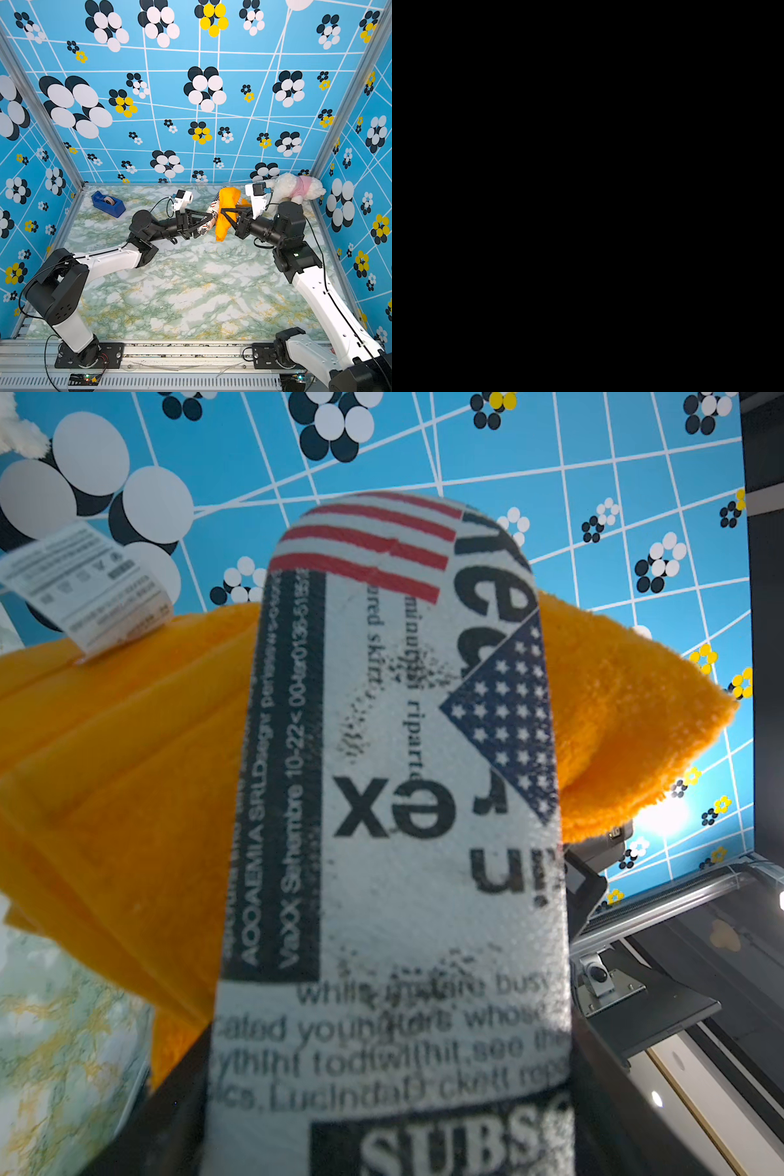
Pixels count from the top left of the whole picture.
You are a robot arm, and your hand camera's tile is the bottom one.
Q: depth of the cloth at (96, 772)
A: 10.1 cm
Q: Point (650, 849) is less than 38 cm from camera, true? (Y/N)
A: N
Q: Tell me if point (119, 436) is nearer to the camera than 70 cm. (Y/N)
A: Y
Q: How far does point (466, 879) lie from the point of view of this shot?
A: 7.4 cm
